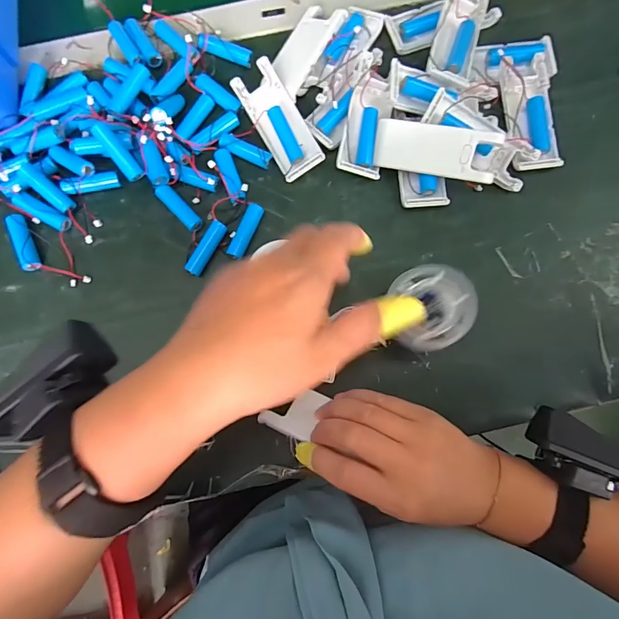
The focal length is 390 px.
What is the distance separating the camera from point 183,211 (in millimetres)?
345

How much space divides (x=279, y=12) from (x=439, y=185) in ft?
0.775

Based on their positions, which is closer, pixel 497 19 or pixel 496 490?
pixel 496 490

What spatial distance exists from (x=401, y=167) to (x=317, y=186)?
0.248 ft

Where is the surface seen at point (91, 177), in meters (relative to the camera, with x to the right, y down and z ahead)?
(-0.189, -0.114, 0.338)

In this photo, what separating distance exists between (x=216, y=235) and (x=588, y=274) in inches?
12.75

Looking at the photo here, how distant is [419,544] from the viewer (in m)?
0.265

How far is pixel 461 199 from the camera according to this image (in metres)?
0.349

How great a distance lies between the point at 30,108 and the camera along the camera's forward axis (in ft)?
1.152

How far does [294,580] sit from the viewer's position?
0.249 m

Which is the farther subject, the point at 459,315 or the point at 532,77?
the point at 532,77

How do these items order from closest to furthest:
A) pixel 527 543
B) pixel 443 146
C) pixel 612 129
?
pixel 527 543 → pixel 443 146 → pixel 612 129

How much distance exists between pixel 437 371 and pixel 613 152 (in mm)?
259

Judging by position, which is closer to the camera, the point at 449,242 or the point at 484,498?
the point at 484,498

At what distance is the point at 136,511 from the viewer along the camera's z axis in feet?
0.652

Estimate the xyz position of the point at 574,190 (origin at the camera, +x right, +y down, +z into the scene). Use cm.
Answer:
(23.2, -10.5, 34.1)

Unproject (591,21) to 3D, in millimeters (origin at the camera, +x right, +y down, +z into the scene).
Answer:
(276, -283, 382)

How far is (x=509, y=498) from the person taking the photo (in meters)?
0.262

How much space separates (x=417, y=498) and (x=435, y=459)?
26 millimetres

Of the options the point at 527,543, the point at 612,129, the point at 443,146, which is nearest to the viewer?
the point at 527,543

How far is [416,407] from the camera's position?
0.269 metres

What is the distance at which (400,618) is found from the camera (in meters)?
0.224

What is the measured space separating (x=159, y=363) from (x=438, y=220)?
0.874 feet
